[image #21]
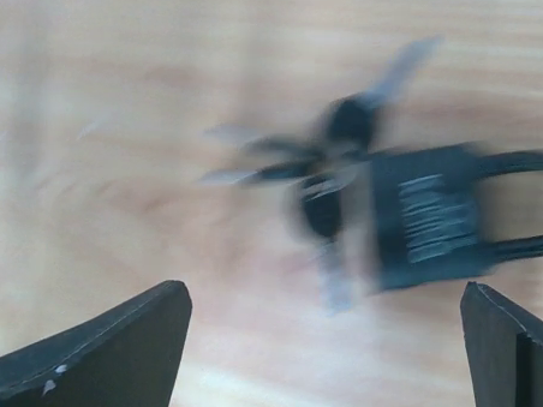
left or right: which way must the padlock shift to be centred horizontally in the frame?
left
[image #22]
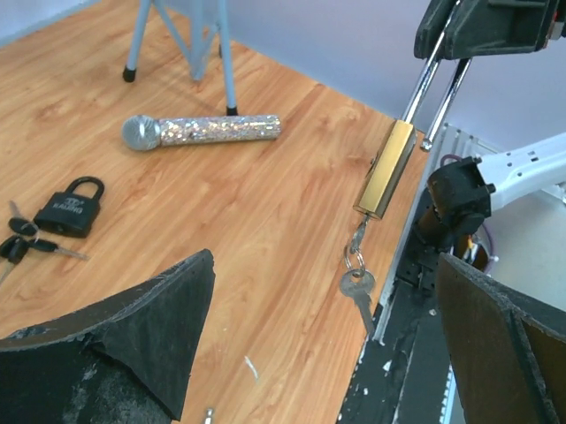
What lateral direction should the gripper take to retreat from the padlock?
right
